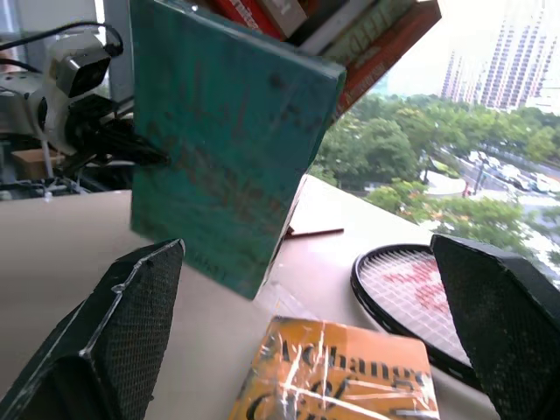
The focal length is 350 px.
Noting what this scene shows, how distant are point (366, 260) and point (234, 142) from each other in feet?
0.826

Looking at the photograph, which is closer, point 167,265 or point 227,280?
point 167,265

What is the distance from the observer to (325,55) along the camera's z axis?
0.408 metres

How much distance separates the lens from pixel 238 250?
357 millimetres

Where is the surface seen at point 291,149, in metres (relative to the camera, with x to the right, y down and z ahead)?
(0.013, -0.049, 0.279)

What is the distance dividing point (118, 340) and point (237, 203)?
26.6 cm

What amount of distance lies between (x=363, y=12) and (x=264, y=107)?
227mm

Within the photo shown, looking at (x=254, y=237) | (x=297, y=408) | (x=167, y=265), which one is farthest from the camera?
(x=254, y=237)

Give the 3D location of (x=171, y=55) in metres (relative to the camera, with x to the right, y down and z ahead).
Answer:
(-0.085, -0.126, 0.278)

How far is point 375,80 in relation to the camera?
42.1 centimetres

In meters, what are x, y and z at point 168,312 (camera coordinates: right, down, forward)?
(-0.028, 0.026, 0.088)

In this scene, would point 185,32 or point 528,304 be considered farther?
point 185,32

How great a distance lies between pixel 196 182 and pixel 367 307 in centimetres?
21.8

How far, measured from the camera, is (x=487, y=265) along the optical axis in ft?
0.248

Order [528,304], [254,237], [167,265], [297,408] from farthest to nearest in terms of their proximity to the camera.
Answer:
[254,237], [297,408], [167,265], [528,304]

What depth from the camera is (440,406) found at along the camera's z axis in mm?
280

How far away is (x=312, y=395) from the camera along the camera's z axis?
0.255 m

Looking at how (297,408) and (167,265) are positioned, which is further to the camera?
(297,408)

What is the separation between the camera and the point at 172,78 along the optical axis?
0.947 feet

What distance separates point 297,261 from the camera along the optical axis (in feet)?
1.625

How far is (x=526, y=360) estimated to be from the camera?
0.063 metres

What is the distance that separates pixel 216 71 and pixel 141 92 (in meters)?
0.079

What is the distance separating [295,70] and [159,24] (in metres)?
0.116
